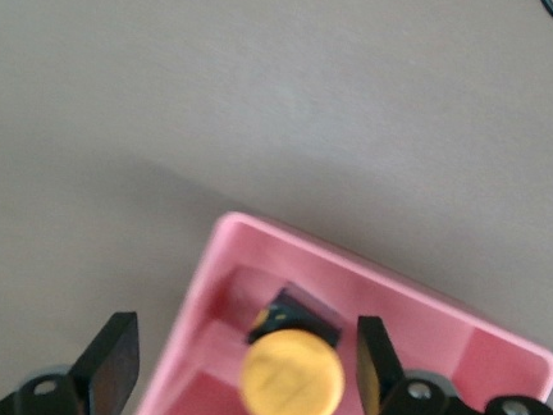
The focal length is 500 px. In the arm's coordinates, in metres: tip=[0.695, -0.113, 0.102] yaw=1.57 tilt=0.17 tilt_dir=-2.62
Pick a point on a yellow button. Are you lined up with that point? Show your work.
Yellow button: pixel (292, 375)
Where the gripper would land: (278, 273)
Error right in the image ≈ 0.012 m
Error up in the image ≈ -0.022 m
Image right, in the arm's axes = (cos(yaw), sin(yaw)) = (cos(1.57), sin(1.57)) = (0.001, 1.000)
Image up, in the arm's axes = (-sin(yaw), cos(yaw)) = (-1.000, 0.001)
Move = error right × image right + error up × image up = 0.012 × (0.001, 1.000) + (-0.022) × (-1.000, 0.001) = (0.022, 0.012) m
Goal = tip + move = (0.695, -0.113) + (0.022, 0.012) = (0.717, -0.101) m
Distance to move = √(0.022² + 0.012²) = 0.025 m
Lined up (within 0.02 m)? 0.025 ≥ 0.02, so no
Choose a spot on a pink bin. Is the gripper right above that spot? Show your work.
Pink bin: pixel (421, 299)
Where the gripper would land: (278, 273)
Error right in the image ≈ 0.063 m
Error up in the image ≈ 0.004 m
Image right, in the arm's axes = (cos(yaw), sin(yaw)) = (cos(1.57), sin(1.57)) = (0.001, 1.000)
Image up, in the arm's axes = (-sin(yaw), cos(yaw)) = (-1.000, 0.001)
Move = error right × image right + error up × image up = 0.063 × (0.001, 1.000) + 0.004 × (-1.000, 0.001) = (-0.004, 0.063) m
Goal = tip + move = (0.695, -0.113) + (-0.004, 0.063) = (0.691, -0.050) m
Distance to move = √((-0.004)² + 0.063²) = 0.063 m
Lined up (within 0.02 m)? 0.063 ≥ 0.02, so no
